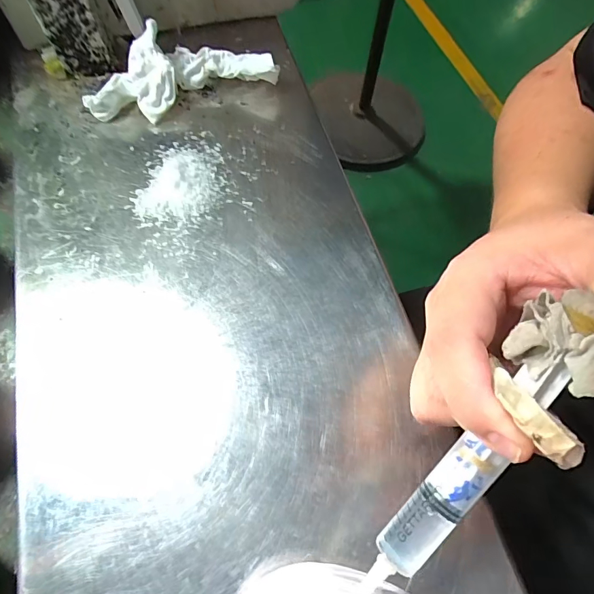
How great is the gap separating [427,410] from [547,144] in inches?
7.20

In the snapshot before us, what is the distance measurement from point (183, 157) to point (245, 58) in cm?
9.5

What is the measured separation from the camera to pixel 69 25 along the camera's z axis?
30.1 cm

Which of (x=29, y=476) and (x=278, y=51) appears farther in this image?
(x=278, y=51)

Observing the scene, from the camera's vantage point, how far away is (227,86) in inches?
13.27

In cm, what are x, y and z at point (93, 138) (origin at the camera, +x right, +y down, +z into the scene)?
(-15.5, -12.0, 30.8)

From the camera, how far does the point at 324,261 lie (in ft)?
0.903

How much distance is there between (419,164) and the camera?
3.946 ft

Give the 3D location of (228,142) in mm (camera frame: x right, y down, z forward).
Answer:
(-53, -119, 314)

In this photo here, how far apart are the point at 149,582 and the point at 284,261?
7.44 inches

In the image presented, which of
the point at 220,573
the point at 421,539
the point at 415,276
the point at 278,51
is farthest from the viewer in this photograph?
the point at 415,276

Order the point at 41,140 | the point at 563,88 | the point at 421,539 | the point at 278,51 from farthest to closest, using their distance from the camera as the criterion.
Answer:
the point at 278,51
the point at 41,140
the point at 563,88
the point at 421,539

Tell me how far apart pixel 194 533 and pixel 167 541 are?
0.013m

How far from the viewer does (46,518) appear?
0.675ft

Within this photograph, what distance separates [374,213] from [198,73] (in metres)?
0.862

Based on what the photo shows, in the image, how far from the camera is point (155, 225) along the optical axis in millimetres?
279

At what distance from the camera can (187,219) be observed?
11.13 inches

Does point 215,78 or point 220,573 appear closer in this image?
point 220,573

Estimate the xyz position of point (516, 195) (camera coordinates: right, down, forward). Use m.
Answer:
(0.119, -0.055, 0.220)

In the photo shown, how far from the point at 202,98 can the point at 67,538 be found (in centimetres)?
31.3

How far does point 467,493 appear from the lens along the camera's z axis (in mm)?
139

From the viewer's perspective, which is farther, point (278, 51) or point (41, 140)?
point (278, 51)

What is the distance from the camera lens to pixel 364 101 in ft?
3.799
